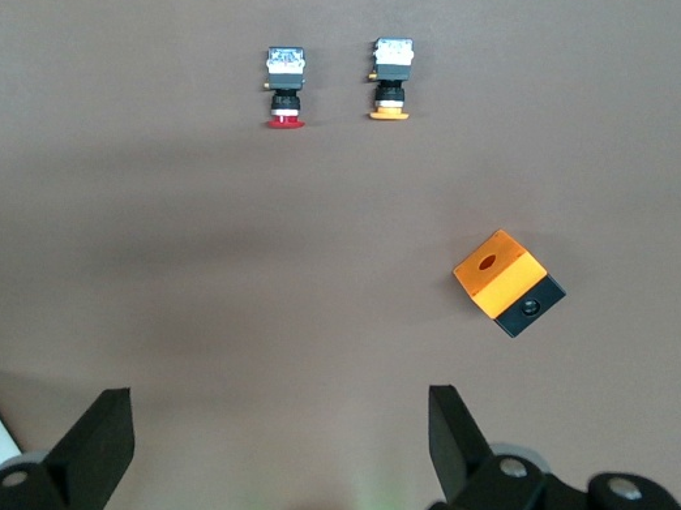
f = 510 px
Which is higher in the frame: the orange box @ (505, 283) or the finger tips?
the orange box @ (505, 283)
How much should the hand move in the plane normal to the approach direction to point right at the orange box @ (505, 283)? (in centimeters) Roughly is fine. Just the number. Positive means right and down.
20, 5
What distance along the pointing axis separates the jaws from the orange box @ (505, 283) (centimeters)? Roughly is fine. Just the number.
33
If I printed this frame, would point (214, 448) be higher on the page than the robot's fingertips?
no
